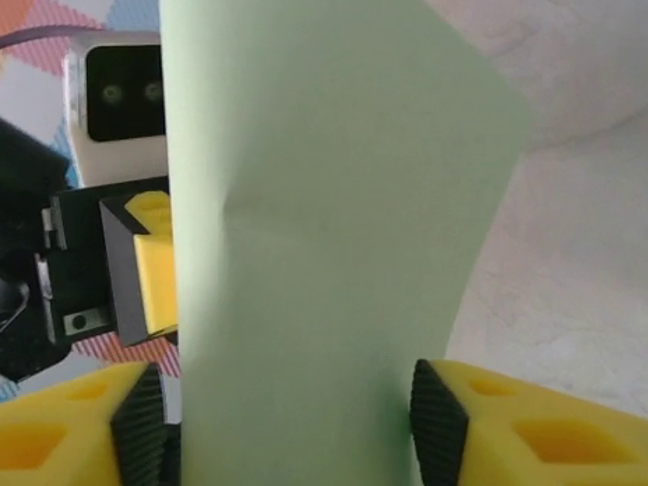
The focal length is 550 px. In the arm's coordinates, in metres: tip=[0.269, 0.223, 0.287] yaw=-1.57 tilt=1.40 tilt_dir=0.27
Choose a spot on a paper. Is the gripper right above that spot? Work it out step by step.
Paper: pixel (345, 140)
Where the gripper would land: (287, 387)
Error right in the picture ~ 0.030 m
Error up in the picture ~ 0.030 m
Picture right, in the arm's axes = (cos(yaw), sin(yaw)) = (cos(-1.57), sin(-1.57)) = (0.001, -1.000)
Picture up, in the arm's axes = (-sin(yaw), cos(yaw)) = (1.000, 0.001)
Move = error right * picture right + error up * picture up = 0.030 * (0.001, -1.000) + 0.030 * (1.000, 0.001) = (0.030, -0.030) m
Target = tip + move = (0.269, 0.223) + (0.030, -0.030) = (0.299, 0.193) m
Distance to move = sqrt(0.030**2 + (-0.030)**2) = 0.042 m
Lined up (within 0.02 m)? 0.042 >= 0.02, so no
